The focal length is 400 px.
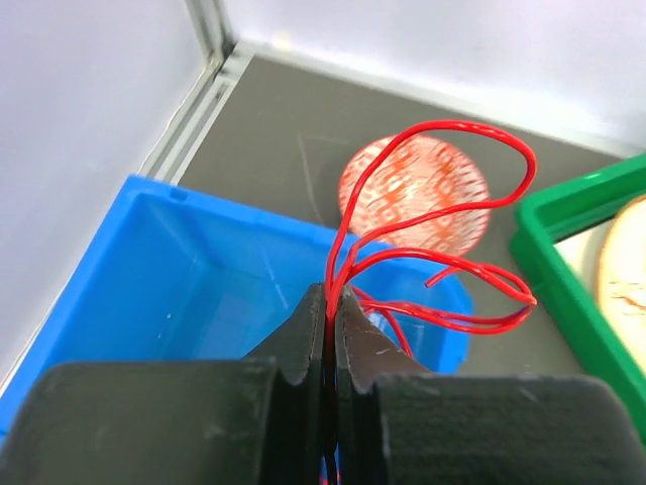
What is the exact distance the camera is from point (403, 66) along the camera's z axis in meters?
0.43

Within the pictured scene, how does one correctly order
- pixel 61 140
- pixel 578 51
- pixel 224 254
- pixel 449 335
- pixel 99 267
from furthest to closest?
pixel 578 51, pixel 61 140, pixel 224 254, pixel 449 335, pixel 99 267

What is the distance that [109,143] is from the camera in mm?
377

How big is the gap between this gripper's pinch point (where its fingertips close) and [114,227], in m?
0.15

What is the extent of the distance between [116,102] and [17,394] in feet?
0.91

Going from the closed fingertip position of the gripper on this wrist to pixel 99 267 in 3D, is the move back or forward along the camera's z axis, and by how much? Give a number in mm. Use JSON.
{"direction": "forward", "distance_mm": 76}

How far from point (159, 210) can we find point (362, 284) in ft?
0.47

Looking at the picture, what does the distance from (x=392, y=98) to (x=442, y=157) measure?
0.13m

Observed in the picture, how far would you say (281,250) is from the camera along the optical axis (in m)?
0.26

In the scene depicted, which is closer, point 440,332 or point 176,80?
point 440,332

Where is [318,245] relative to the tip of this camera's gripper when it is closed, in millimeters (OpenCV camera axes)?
(-7, -18, 86)

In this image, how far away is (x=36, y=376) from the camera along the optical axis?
19.8 centimetres

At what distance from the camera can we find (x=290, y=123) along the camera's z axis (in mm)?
408

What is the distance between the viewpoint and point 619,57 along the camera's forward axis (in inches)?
13.67

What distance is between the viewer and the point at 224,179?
14.96 inches

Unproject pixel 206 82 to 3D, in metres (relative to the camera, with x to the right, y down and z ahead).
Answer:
(-0.142, -0.187, 0.457)

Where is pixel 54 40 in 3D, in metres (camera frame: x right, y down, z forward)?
(-0.205, -0.151, 0.292)

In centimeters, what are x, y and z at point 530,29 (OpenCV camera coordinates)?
(18.3, -19.3, 35.2)

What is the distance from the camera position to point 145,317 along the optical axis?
0.28m

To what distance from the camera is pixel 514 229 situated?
359 millimetres

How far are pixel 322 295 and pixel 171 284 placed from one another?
0.703 feet

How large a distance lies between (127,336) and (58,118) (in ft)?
0.62

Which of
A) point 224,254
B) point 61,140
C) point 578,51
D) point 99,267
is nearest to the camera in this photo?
point 99,267

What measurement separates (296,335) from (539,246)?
0.26 m

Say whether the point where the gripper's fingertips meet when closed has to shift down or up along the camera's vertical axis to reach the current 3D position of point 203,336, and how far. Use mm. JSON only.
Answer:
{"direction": "down", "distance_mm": 56}

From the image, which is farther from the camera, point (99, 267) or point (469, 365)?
point (469, 365)

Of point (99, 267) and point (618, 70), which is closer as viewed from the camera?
point (99, 267)
